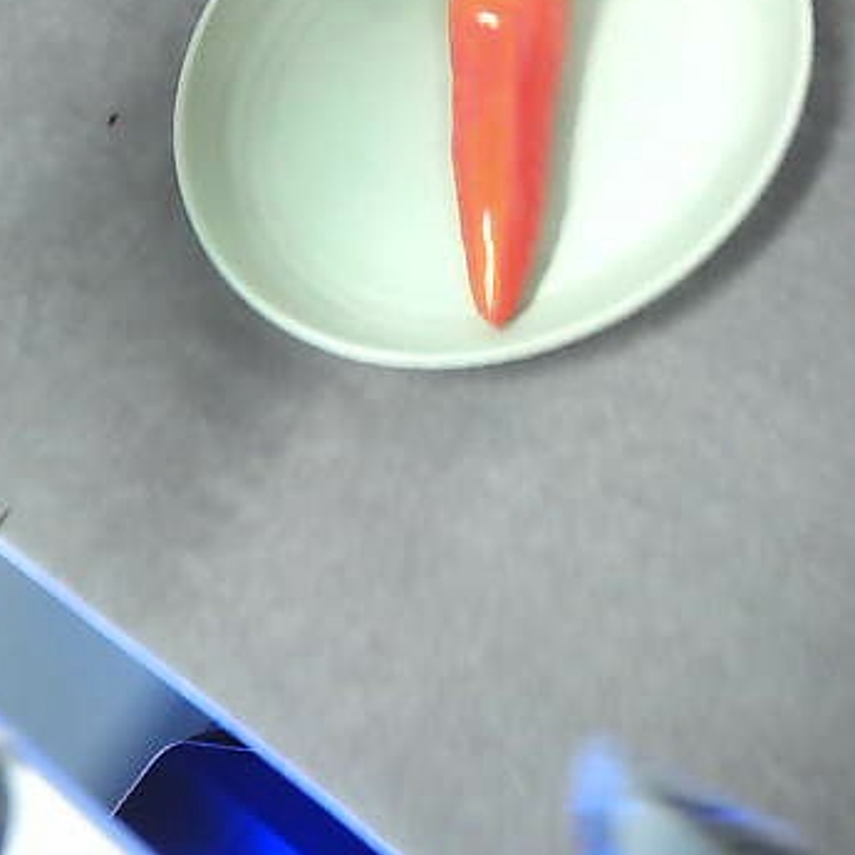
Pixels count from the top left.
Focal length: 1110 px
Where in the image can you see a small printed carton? I can't find the small printed carton in this picture.
